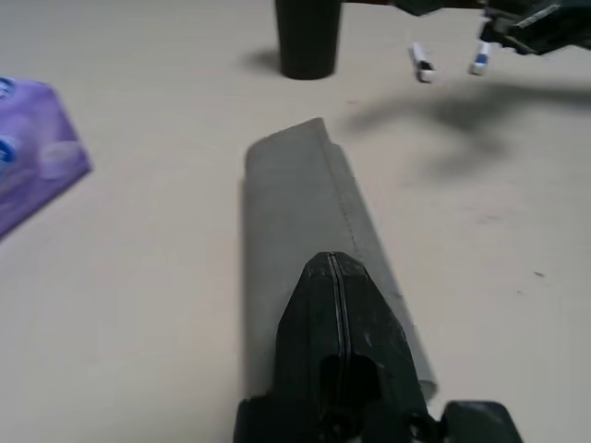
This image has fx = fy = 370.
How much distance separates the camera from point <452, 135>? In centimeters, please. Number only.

28.2

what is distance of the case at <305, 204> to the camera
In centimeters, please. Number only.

16.2

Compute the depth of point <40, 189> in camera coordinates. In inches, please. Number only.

8.7

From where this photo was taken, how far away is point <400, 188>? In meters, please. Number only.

0.232

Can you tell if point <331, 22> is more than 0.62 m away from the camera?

no

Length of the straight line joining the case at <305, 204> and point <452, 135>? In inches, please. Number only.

7.0

